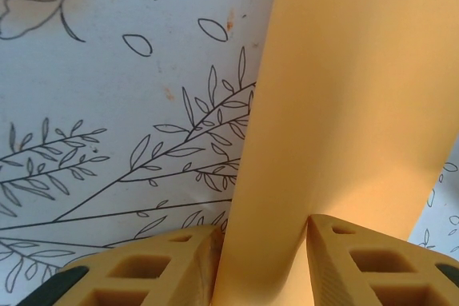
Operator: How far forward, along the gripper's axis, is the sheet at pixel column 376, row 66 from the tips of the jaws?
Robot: 0.012 m
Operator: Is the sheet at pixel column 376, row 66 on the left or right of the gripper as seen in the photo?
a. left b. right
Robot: b
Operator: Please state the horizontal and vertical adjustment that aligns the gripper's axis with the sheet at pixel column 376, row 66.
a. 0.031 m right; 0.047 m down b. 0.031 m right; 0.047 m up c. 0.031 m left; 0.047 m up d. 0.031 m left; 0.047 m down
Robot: b
